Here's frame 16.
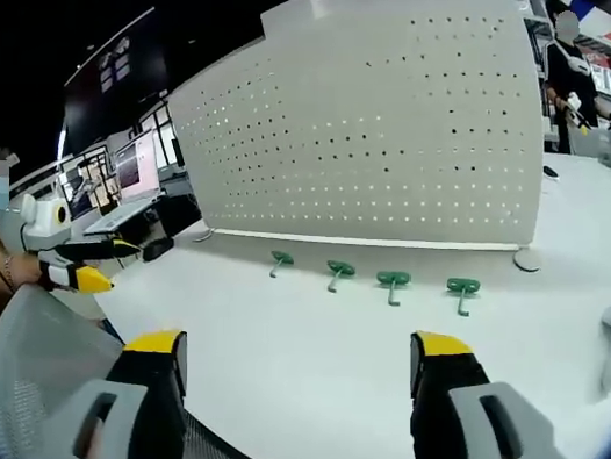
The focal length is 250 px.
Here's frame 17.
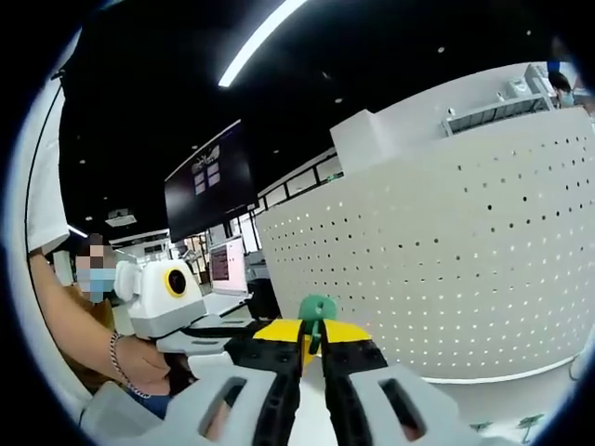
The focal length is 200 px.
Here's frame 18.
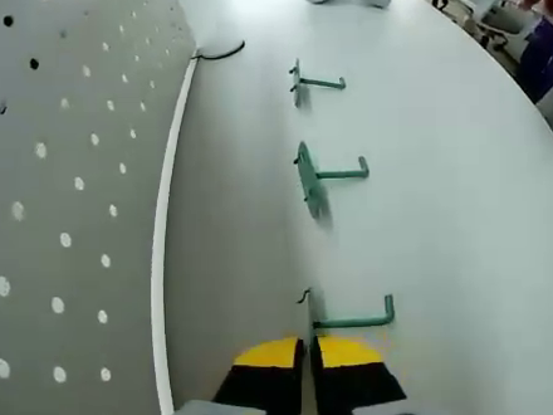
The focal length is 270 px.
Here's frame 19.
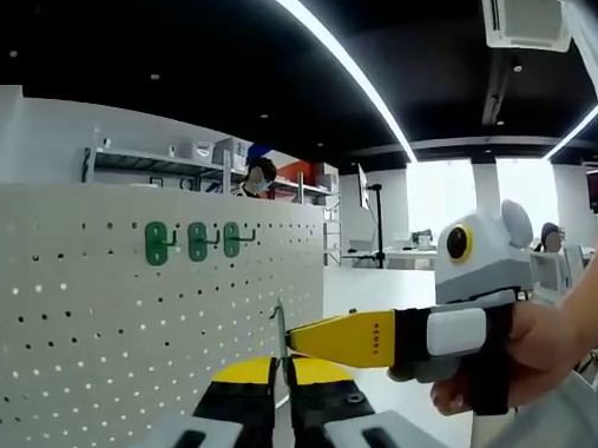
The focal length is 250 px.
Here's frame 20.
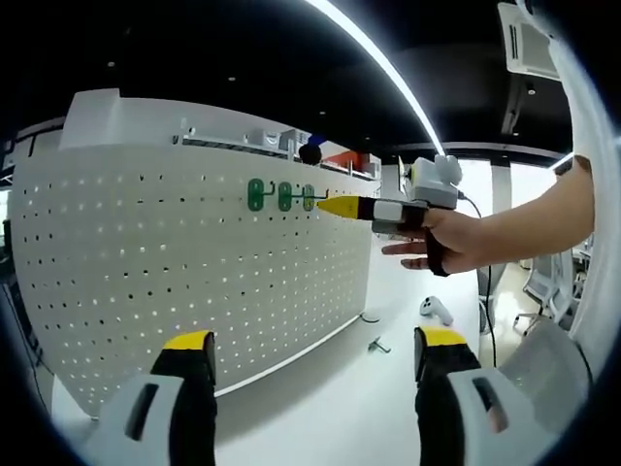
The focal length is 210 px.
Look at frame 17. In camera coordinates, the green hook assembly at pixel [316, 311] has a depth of 114 millimetres.
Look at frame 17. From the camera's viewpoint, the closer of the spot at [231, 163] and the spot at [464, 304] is the spot at [464, 304].
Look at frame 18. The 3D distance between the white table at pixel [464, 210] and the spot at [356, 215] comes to 71 millimetres.
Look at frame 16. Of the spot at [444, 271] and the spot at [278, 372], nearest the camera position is the spot at [278, 372].
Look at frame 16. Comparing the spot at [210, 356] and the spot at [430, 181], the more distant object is the spot at [430, 181].
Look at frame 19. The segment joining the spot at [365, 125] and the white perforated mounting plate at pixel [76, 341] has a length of 4480 millimetres.
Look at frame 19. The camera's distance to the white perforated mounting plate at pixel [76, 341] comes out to 137 millimetres.
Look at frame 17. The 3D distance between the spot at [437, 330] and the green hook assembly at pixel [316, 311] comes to 225 millimetres.
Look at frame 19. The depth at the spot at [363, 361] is 94 millimetres.
